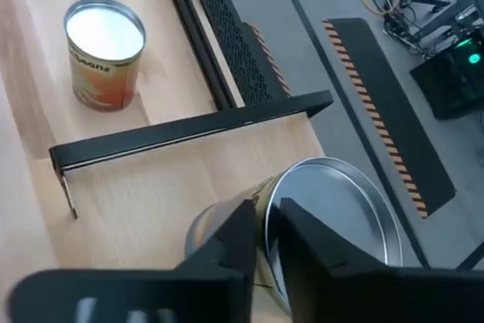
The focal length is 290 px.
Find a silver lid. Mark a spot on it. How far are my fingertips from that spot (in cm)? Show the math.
Where the fingertips would meet: at (264, 212), depth ≈ 10.9 cm
Silver lid: at (102, 23), depth ≈ 25.9 cm
Ahead = object depth − fingertip depth = 25.9 − 10.9 = 15.0 cm
Right of the fingertips ≈ -13.1 cm
Down from the fingertips ≈ -14.4 cm
Total distance = √(ahead² + right² + down²) = √(15.0² + (-13.1)² + (-14.4)²) = 24.6 cm
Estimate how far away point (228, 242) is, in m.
0.069
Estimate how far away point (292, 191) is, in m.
0.114
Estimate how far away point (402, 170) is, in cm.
182.0
